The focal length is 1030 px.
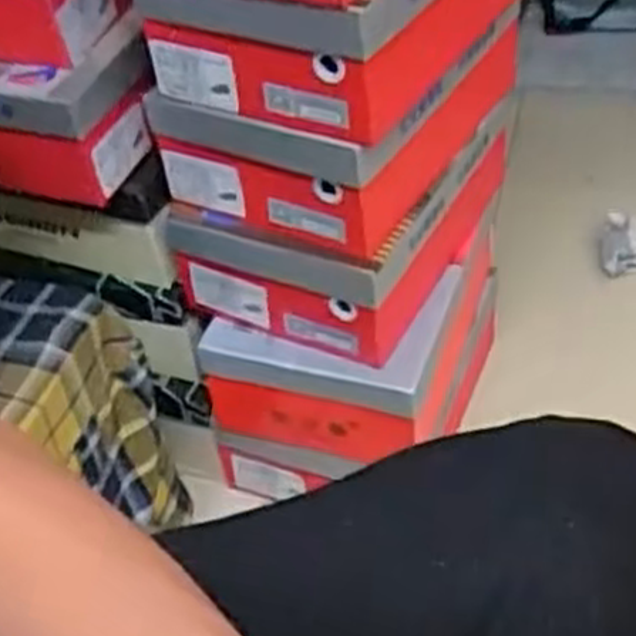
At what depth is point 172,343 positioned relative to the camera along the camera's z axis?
100.8 cm

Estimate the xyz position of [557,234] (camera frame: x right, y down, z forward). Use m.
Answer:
(0.311, -0.110, 1.346)

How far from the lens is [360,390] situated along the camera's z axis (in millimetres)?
894

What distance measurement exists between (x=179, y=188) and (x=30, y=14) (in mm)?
192

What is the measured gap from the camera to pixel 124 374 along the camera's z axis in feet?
2.86

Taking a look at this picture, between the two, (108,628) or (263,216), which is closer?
(108,628)

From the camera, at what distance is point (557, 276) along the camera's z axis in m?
1.35

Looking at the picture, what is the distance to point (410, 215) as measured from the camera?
2.815ft

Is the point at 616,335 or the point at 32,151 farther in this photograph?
the point at 616,335

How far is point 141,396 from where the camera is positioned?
888mm

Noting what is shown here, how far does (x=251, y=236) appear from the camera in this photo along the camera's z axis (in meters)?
0.86

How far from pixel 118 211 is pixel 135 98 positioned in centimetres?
12.1

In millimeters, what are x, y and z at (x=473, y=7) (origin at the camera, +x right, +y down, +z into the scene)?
(124, -248, 806)

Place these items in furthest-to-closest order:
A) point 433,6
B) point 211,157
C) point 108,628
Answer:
1. point 211,157
2. point 433,6
3. point 108,628

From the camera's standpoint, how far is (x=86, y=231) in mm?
959

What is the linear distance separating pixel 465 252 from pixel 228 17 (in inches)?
13.83

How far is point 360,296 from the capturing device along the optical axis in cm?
84.1

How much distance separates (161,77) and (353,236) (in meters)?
0.20

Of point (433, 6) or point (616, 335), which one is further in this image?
point (616, 335)

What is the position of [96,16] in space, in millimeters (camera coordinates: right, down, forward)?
(-189, -256, 846)

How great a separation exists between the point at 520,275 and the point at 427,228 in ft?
1.65

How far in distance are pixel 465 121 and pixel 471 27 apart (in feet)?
0.30

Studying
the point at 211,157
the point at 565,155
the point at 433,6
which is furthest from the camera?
the point at 565,155
